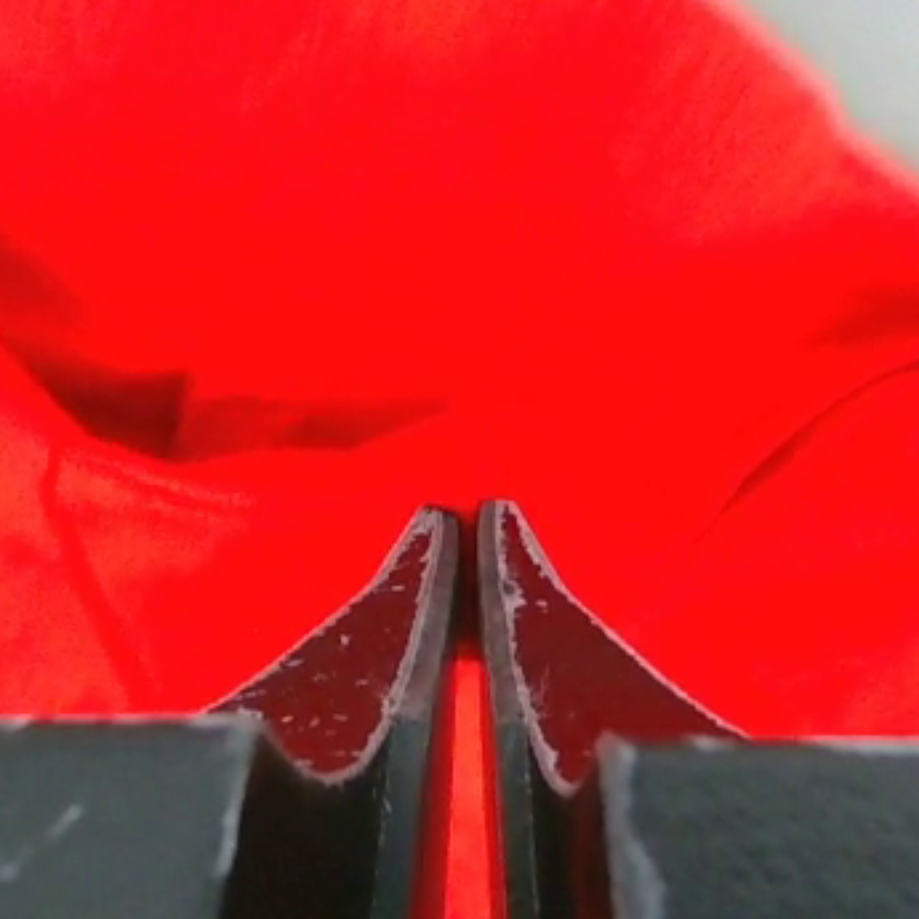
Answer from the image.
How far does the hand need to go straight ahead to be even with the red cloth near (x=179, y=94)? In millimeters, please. About 73 millimeters
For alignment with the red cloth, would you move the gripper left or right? Left
